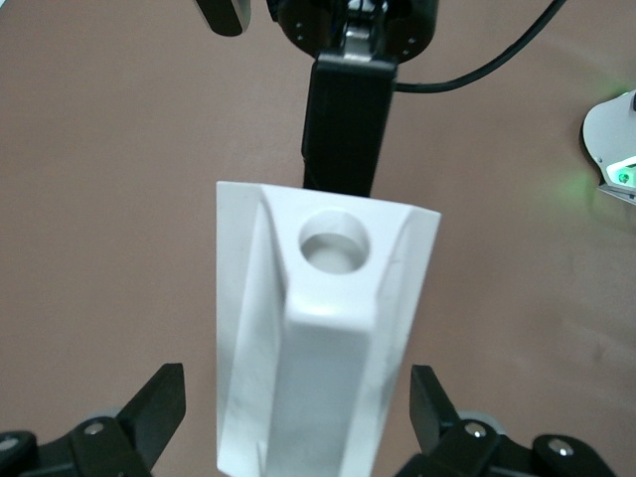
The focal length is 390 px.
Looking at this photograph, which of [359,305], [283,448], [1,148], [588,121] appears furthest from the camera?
[588,121]

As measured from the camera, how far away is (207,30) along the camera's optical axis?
608 mm

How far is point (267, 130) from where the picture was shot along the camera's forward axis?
0.59 meters

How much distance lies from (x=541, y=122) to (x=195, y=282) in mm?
637

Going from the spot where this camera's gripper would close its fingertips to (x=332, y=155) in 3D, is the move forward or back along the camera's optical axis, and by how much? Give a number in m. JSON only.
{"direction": "forward", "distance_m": 0.022}

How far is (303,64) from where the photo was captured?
0.62m

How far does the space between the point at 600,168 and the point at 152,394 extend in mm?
788

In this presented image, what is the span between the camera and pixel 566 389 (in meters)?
0.58

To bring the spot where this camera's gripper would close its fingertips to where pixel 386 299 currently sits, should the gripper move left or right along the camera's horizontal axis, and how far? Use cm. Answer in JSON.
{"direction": "right", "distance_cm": 3.3}

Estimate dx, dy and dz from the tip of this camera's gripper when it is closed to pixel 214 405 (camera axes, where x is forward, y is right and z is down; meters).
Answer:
(0.337, -0.130, 0.151)

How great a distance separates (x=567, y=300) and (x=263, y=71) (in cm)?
60.8

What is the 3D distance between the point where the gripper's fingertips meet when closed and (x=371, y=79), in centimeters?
13.7

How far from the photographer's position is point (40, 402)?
472 millimetres

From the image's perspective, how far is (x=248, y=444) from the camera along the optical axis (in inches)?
6.42

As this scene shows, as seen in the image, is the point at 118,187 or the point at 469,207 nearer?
the point at 118,187

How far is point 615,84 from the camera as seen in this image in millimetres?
717

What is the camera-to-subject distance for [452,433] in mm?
105

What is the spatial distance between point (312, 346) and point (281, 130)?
51.1 centimetres

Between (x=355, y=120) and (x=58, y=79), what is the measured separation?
576 millimetres

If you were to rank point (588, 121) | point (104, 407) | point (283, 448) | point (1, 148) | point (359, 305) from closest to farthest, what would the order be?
point (359, 305) → point (283, 448) → point (104, 407) → point (1, 148) → point (588, 121)

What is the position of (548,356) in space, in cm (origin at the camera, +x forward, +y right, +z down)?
(58.7, 34.9, 17.4)

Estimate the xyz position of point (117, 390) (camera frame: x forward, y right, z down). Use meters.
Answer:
(0.488, -0.260, 0.188)

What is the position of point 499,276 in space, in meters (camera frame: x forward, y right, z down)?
(0.600, 0.279, 0.053)

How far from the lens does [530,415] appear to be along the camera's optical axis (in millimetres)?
563

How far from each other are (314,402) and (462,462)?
0.208 feet

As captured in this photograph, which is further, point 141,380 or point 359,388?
point 141,380
